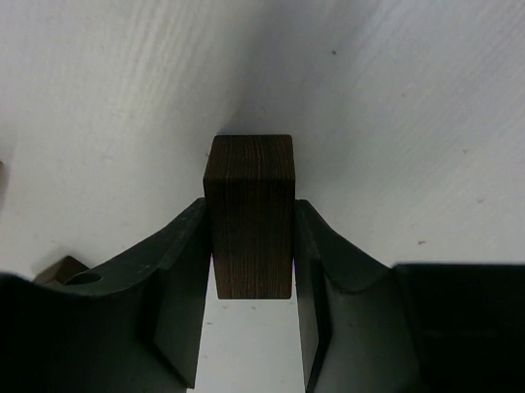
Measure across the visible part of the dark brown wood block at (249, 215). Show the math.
Actual size ≈ 6.5 cm
Edge pixels: (249, 135), (249, 299)
Size in pixels = 299 - 135 = 164 px
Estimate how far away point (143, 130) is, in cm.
14.7
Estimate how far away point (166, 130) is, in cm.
14.7
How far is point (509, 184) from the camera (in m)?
0.157
